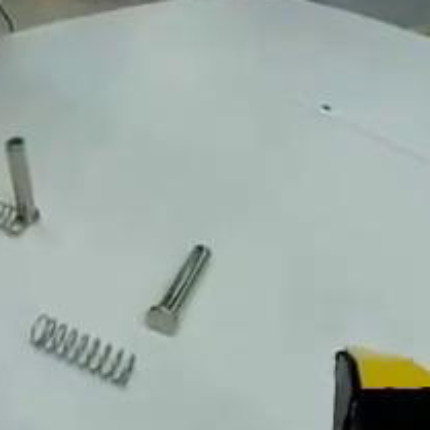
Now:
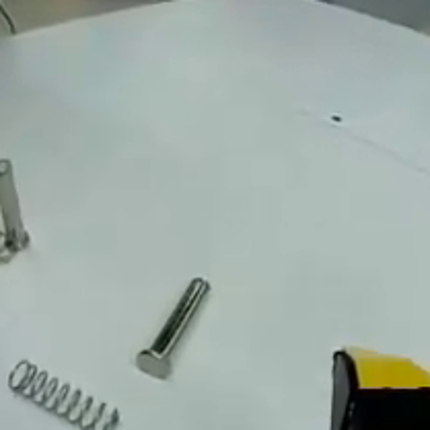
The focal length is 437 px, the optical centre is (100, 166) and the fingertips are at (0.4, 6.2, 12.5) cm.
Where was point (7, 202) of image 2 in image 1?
[19, 178]
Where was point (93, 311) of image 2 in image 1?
[103, 275]
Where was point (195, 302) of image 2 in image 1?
[197, 267]
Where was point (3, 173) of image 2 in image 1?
[15, 150]
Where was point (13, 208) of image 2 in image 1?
[24, 185]
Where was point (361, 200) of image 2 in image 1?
[352, 183]
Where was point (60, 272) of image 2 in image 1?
[70, 242]
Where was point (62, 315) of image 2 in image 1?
[74, 280]
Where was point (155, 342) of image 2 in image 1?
[162, 301]
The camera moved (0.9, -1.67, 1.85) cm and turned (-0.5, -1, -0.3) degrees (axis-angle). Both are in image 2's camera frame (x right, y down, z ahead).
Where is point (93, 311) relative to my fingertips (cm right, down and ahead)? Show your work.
Same point in image 1: (103, 275)
Lens distortion: too large to triangulate
Depth: about 22.3 cm
Right of the camera: about -0.4 cm
Down from the camera: about 7.7 cm
Offset = (right, down, depth) - fingertips = (-0.4, 7.7, 22.3) - (0.4, 6.2, 12.5) = (-0.8, 1.5, 9.8) cm
If I closed now, would that point be between the fingertips? no
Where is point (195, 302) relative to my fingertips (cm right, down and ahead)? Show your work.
Same point in image 1: (197, 267)
Lens distortion: too large to triangulate
Depth: about 21.8 cm
Right of the camera: about 5.0 cm
Down from the camera: about 7.2 cm
Offset = (right, down, depth) - fingertips = (5.0, 7.2, 21.8) - (0.4, 6.2, 12.5) = (4.6, 1.0, 9.3) cm
If I closed now, would that point be between the fingertips? no
